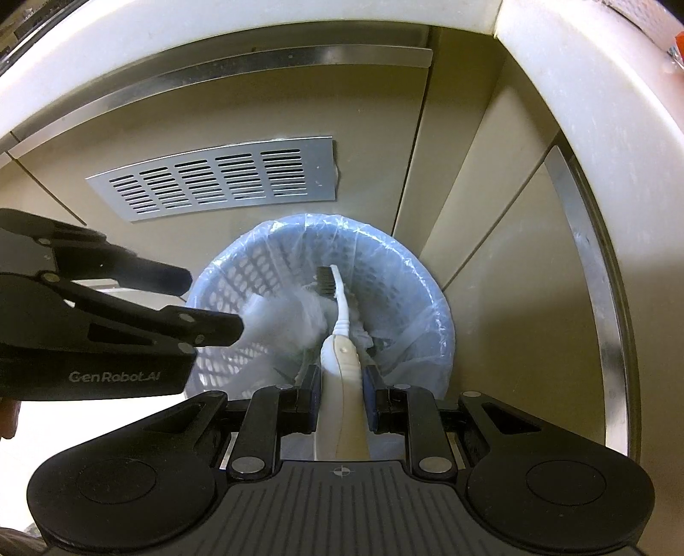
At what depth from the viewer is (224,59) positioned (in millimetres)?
141

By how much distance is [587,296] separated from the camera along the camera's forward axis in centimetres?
10.3

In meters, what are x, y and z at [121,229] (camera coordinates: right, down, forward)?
(-0.249, -0.077, 0.304)

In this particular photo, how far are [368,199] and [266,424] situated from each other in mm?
245

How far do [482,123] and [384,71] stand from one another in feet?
0.263

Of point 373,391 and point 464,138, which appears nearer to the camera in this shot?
point 373,391

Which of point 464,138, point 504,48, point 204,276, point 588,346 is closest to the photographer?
point 588,346

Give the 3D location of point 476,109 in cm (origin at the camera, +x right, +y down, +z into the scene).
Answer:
(9.4, -12.7, 17.7)

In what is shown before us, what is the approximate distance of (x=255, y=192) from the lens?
0.268 metres

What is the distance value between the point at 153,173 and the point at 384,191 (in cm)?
20.3

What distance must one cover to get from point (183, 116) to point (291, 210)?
0.141 metres

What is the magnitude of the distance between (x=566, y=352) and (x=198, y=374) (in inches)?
10.97

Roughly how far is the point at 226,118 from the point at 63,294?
160 millimetres

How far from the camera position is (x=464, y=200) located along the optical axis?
9.35 inches

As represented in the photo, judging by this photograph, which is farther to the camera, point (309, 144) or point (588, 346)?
point (309, 144)

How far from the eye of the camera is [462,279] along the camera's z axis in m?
0.256

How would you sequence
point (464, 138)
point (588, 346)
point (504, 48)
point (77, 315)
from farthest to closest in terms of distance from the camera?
point (464, 138), point (504, 48), point (588, 346), point (77, 315)

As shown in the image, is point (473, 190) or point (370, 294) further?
point (370, 294)

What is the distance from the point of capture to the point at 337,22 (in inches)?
4.86

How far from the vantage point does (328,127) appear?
20.1 cm

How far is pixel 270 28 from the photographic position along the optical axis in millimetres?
124

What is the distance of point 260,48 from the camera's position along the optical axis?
137mm

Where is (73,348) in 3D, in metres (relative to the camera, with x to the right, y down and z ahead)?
(-0.073, 0.014, 0.066)
